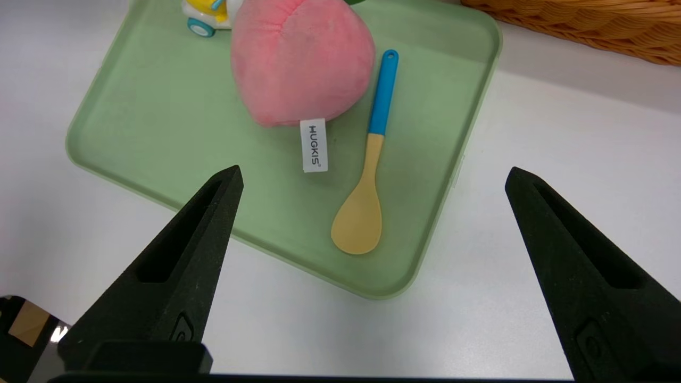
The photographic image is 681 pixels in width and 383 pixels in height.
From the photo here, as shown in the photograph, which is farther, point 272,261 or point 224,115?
point 224,115

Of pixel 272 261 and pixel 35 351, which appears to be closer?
pixel 272 261

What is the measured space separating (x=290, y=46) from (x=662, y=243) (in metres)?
0.31

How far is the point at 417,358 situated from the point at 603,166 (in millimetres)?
215

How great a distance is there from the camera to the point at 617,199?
0.883ft

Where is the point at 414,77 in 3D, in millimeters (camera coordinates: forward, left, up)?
(315, -65, 106)

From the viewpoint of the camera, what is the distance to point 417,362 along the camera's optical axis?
0.890 feet

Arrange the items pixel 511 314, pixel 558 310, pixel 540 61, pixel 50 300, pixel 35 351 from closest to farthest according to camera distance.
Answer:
pixel 558 310, pixel 511 314, pixel 540 61, pixel 50 300, pixel 35 351

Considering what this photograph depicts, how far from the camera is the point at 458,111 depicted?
0.991 ft

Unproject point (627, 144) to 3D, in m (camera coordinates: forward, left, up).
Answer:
(0.276, -0.229, 0.040)

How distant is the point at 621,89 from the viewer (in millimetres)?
285

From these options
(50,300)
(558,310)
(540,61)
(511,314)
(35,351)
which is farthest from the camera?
(35,351)

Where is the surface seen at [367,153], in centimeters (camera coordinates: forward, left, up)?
(30.0, -2.1, 3.4)

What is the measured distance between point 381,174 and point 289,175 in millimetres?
84

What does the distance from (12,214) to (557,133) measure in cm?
54.5

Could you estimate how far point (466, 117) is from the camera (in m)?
0.30

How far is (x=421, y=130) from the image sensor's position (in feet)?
1.00

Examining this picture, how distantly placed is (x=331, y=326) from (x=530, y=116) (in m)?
0.24

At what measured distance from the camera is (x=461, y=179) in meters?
0.29

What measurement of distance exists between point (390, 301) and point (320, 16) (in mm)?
224

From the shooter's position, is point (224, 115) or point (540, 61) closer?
point (540, 61)

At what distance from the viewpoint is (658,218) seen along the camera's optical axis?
262 millimetres

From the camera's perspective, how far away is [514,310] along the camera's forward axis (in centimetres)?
26.6
